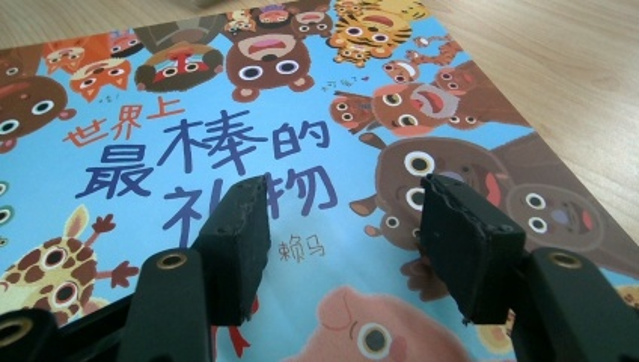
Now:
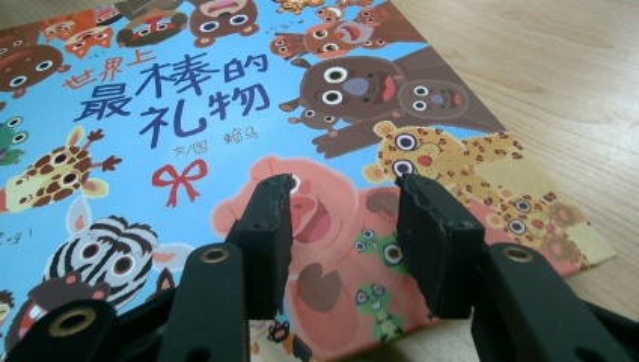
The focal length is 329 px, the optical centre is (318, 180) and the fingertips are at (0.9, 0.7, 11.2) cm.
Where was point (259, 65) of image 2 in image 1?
[319, 137]
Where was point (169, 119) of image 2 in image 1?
[203, 210]
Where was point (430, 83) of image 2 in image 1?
[545, 190]
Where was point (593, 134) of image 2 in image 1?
out of view
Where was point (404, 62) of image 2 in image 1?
[506, 154]
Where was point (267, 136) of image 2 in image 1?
[338, 253]
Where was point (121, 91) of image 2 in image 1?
[139, 156]
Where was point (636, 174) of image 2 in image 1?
out of view
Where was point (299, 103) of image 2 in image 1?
[376, 203]
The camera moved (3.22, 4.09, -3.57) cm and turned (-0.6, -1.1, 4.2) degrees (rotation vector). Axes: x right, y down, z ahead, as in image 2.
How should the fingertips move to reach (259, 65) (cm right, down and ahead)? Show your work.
In image 1: (319, 137)
Lens distortion: small
Without the rotation = (319, 137) rotated by (0.6, 1.1, -4.2) degrees = (322, 133)
Parallax in y = 133 - 65 = 68 px
Pixels from centre = 133 - 180 = -47 px
Depth = (focal length * move down - pixels from centre * move ahead) / parallax = (329 * 4.09 - (-47) * (-3.57)) / 68 = (1345.61 - 167.79) / 68 = 1177.82 / 68 = 17.3 cm
Right of the camera = (x - centre x) * depth / focal length = (259 - 318) * 17.3 / 329 = -3.1 cm
Down from the camera = (y - centre y) * depth / focal length = (65 - 180) * 17.3 / 329 = -6.0 cm
From the fingertips = (right, down, depth) - fingertips = (-3.1, -6.0, 17.3) - (0.9, 0.7, 11.2) = (-4.0, -6.7, 6.1) cm
Would closing now pinch that exact spot? no
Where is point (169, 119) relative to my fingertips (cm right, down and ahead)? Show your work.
In image 1: (203, 210)
Lens distortion: small
Without the rotation = (203, 210) rotated by (0.6, 1.1, -4.2) degrees = (213, 214)
Parallax in y = 214 - 119 = 95 px
Pixels from centre = 214 - 180 = 34 px
Depth = (focal length * move down - pixels from centre * move ahead) / parallax = (329 * 4.09 - 34 * (-3.57)) / 95 = (1345.61 - (-121.38)) / 95 = 1466.99 / 95 = 15.4 cm
Right of the camera = (x - centre x) * depth / focal length = (169 - 318) * 15.4 / 329 = -7.0 cm
Down from the camera = (y - centre y) * depth / focal length = (119 - 180) * 15.4 / 329 = -2.9 cm
From the fingertips = (right, down, depth) - fingertips = (-7.0, -2.9, 15.4) - (0.9, 0.7, 11.2) = (-7.9, -3.6, 4.2) cm
Would closing now pinch that exact spot? no
